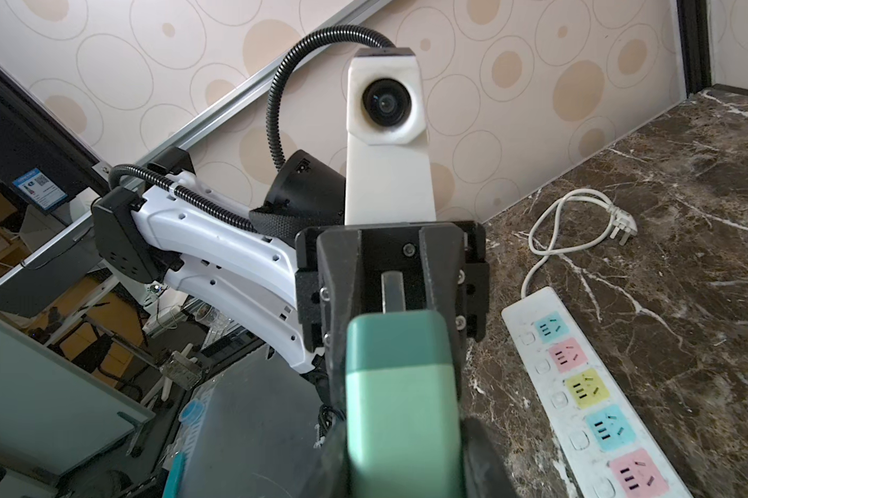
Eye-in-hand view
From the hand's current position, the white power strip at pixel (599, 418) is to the right.
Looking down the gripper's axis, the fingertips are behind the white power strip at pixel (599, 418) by 0.182 m.
